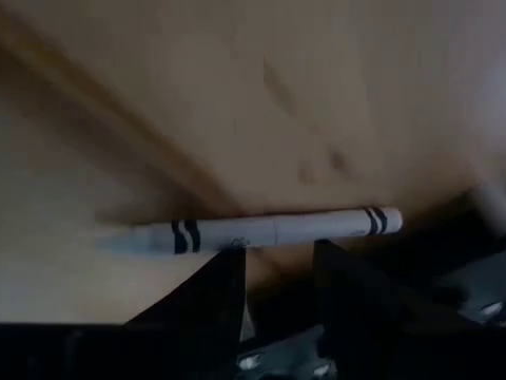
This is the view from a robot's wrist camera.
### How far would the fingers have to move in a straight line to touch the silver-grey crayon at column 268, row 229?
Looks like 16 mm.

